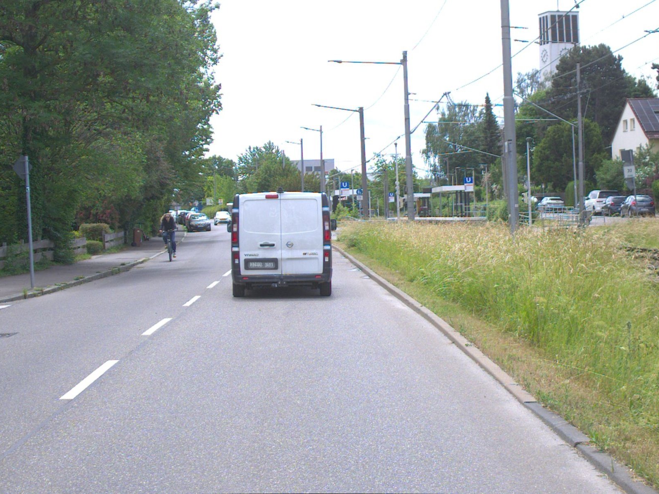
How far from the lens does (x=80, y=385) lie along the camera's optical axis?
12.6m

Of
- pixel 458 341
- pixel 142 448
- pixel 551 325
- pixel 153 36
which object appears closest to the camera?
pixel 142 448

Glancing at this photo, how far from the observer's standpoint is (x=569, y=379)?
1212cm

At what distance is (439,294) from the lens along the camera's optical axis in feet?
77.5

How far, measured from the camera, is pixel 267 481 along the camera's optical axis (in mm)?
8057

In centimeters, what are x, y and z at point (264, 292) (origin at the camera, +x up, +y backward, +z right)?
(-87, -2680, -123)

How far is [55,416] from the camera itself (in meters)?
10.5

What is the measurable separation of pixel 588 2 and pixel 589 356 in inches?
947

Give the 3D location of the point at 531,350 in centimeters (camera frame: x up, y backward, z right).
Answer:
(-104, -1425, 204)

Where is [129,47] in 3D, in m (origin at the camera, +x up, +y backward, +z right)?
(5.65, -40.05, -5.68)

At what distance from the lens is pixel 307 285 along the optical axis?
2580 centimetres

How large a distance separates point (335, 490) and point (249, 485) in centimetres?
50

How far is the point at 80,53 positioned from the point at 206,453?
3776cm

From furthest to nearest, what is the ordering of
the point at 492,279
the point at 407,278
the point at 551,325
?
the point at 407,278 → the point at 492,279 → the point at 551,325

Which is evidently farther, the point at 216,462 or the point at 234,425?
the point at 234,425

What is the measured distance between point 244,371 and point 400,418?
3442 mm

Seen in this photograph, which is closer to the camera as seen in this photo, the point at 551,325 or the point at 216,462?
the point at 216,462

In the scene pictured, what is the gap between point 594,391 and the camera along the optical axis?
37.6ft

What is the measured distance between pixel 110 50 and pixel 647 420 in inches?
1253

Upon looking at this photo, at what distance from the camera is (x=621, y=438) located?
8.99 metres

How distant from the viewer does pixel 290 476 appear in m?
8.24

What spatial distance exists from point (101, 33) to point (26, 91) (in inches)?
186

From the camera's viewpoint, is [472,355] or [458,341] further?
[458,341]
